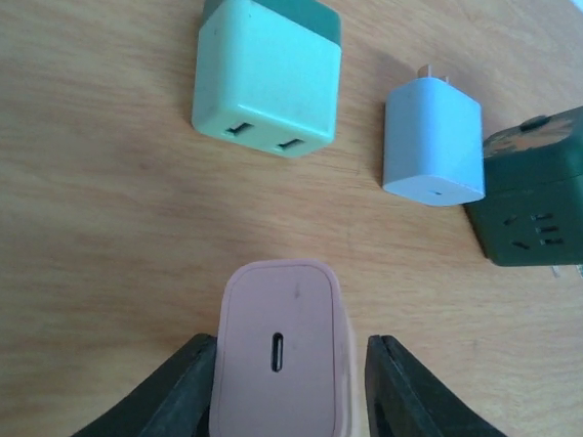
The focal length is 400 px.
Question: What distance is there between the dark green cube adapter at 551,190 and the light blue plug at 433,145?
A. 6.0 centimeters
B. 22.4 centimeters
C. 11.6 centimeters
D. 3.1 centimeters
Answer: A

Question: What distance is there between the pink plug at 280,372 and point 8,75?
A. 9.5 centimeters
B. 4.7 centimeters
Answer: A

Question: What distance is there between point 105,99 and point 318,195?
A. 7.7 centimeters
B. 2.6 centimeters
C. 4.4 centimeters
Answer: A

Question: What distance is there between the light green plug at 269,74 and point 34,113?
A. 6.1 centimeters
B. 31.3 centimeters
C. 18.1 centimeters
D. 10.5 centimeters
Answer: A

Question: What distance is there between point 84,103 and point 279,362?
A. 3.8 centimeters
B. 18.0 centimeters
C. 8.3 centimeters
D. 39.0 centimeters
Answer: C

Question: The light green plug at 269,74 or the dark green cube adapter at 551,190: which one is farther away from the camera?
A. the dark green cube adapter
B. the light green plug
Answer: A

